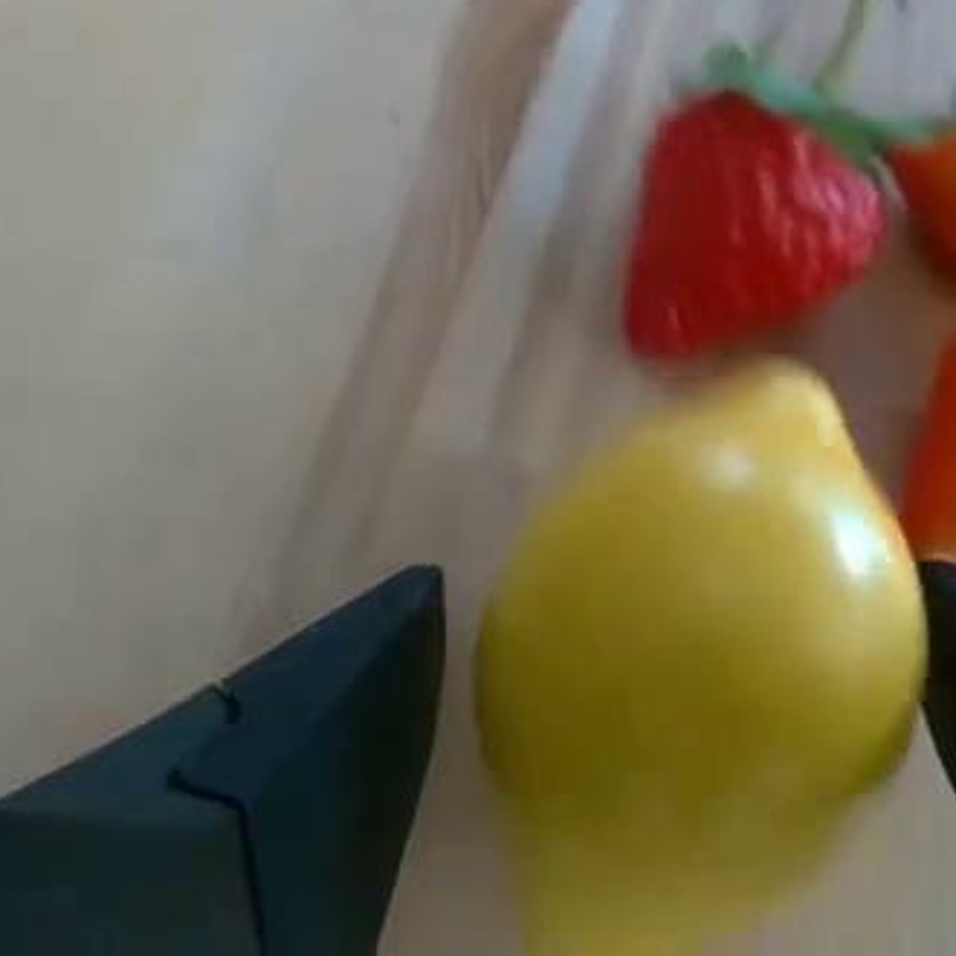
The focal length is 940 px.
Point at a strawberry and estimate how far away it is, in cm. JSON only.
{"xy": [763, 212], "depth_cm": 10.7}
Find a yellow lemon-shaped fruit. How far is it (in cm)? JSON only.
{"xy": [705, 647], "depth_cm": 8.0}
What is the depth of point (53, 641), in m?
0.107
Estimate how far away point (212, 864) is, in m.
0.054
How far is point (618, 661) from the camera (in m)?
0.082
